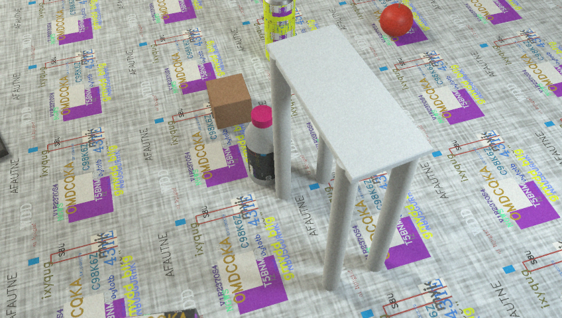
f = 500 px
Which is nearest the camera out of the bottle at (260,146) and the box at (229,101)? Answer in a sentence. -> Comparing the bottle at (260,146) with the box at (229,101), the nearer to the camera is the bottle.
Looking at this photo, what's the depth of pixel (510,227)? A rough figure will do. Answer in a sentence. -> The depth of pixel (510,227) is 0.69 m.
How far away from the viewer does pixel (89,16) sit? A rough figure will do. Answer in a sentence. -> Along the camera's viewing axis, pixel (89,16) is 0.99 m out.
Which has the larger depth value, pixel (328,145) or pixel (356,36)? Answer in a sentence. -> Looking at pixel (328,145) and pixel (356,36), the one further back is pixel (356,36).
